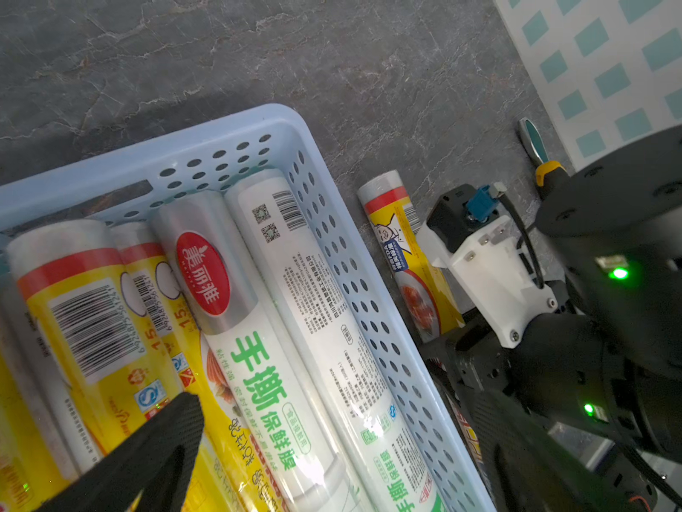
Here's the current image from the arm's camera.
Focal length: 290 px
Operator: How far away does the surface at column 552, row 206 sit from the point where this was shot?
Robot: 13.2 centimeters
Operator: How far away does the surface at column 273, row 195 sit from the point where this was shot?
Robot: 19.6 centimeters
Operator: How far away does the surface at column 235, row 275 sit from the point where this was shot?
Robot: 17.8 centimeters
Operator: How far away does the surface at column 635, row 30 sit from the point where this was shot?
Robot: 35.4 centimeters
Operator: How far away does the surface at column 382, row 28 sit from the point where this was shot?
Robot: 31.2 centimeters
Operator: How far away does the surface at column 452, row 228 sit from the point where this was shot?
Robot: 18.7 centimeters
